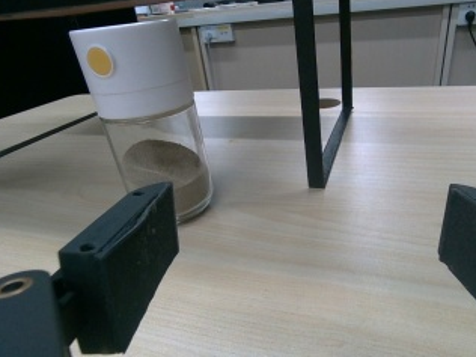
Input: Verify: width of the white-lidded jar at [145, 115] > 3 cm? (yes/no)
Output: yes
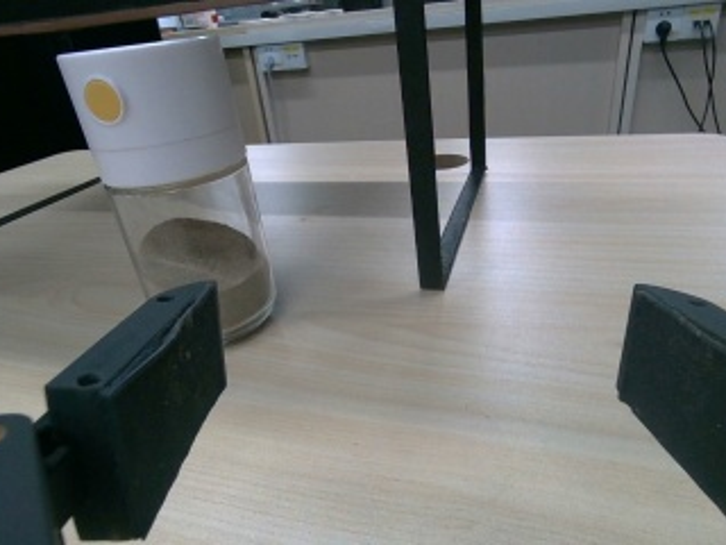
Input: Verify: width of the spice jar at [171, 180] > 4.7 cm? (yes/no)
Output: yes
